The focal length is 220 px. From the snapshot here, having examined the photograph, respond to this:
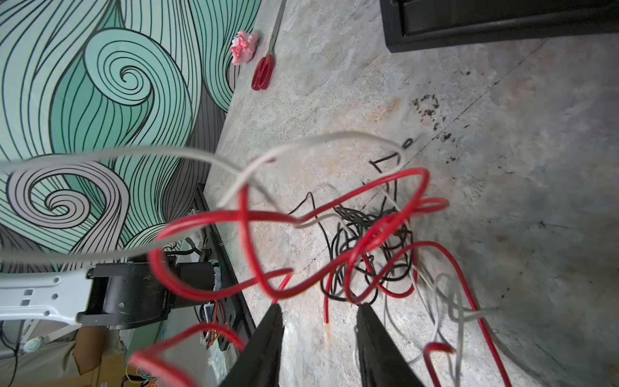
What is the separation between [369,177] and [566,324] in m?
0.130

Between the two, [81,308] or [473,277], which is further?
[81,308]

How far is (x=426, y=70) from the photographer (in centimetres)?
16.4

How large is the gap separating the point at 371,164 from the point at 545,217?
109mm

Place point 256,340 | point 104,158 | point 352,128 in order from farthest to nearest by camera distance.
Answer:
point 104,158, point 352,128, point 256,340

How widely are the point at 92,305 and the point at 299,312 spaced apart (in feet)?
0.831

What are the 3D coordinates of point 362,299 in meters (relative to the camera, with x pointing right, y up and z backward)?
(0.031, -0.071, -0.153)

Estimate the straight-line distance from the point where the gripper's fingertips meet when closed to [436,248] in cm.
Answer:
9.0

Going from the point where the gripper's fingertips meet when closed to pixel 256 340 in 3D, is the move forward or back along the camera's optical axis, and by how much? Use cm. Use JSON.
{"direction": "back", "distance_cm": 2.3}

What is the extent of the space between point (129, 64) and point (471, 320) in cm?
64.3

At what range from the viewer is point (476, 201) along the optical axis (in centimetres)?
12.8

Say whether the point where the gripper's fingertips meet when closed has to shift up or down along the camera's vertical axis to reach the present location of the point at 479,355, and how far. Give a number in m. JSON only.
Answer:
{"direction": "down", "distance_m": 0.032}

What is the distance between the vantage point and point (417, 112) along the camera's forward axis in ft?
0.537

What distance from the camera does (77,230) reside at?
49.1 centimetres

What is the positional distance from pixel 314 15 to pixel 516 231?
0.325m

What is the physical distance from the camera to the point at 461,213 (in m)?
0.132

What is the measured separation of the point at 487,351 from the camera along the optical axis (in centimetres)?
11.3

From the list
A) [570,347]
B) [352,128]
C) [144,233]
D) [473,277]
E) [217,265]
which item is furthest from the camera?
[144,233]

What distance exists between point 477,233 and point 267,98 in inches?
13.51

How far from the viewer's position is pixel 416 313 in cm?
14.1

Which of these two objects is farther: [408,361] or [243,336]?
[243,336]

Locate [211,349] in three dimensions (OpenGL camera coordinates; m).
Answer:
(-0.172, -0.239, -0.349)

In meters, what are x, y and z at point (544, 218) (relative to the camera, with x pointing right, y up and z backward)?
(0.110, -0.013, -0.106)

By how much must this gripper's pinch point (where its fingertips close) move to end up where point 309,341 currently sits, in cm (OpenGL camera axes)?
(-0.7, -8.3, -11.1)

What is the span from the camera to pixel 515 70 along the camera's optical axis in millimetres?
124

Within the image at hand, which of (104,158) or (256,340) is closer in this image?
(256,340)

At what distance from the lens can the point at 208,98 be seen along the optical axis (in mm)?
535
